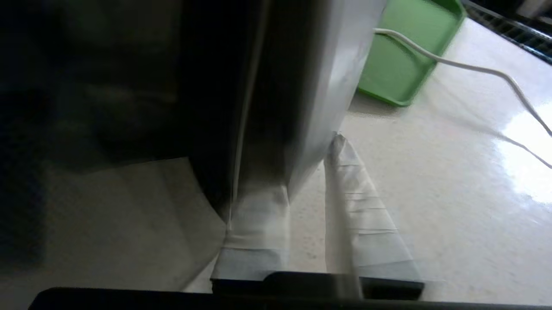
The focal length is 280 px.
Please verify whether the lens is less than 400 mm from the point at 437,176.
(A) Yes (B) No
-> (A) Yes
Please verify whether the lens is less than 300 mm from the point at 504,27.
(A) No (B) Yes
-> (A) No
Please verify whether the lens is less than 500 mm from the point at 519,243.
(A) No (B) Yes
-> (B) Yes
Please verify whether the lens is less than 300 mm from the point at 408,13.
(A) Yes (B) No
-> (B) No
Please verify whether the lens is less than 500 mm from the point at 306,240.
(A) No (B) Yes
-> (B) Yes
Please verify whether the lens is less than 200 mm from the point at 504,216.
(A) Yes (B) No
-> (B) No
